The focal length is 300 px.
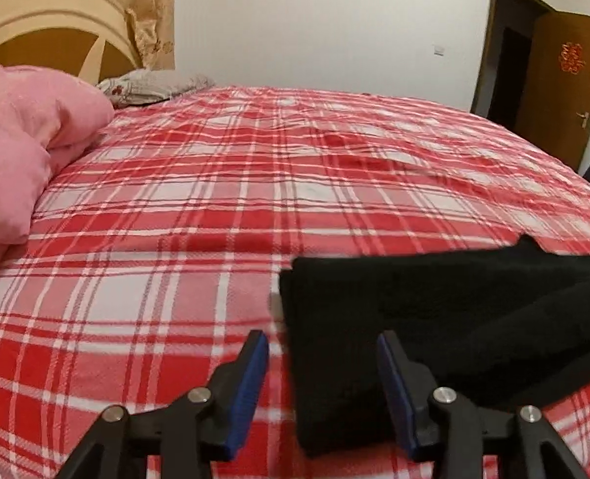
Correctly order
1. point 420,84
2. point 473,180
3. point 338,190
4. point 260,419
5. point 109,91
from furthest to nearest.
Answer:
point 420,84
point 109,91
point 473,180
point 338,190
point 260,419

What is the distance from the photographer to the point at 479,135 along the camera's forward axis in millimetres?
852

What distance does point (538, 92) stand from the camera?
6.612 ft

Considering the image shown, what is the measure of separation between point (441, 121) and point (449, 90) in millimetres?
1678

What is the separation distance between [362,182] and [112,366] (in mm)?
329

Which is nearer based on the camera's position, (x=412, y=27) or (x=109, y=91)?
(x=109, y=91)

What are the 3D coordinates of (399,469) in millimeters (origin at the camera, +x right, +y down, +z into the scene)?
(53, 122, 117)

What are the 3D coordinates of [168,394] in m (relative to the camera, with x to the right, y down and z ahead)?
(-0.074, 0.086, 0.144)

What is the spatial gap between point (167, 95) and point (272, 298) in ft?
3.22

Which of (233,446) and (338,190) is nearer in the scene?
(233,446)

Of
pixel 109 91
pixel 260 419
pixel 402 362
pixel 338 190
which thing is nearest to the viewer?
pixel 402 362

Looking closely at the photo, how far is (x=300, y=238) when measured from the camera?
0.833 feet

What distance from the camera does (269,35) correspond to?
1832 millimetres

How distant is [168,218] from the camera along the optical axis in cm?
27.1

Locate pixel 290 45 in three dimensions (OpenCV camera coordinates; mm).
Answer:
(-66, -1445, 1894)

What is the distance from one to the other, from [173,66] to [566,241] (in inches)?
76.95

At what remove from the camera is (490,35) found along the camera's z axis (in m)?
1.78

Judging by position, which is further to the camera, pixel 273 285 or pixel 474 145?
pixel 474 145

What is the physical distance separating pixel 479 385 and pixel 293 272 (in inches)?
5.41

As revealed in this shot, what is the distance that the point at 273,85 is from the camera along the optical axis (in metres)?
2.06

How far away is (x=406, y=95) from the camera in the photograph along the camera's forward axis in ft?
7.07

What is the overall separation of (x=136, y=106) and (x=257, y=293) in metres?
0.95

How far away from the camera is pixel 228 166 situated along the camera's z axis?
383mm
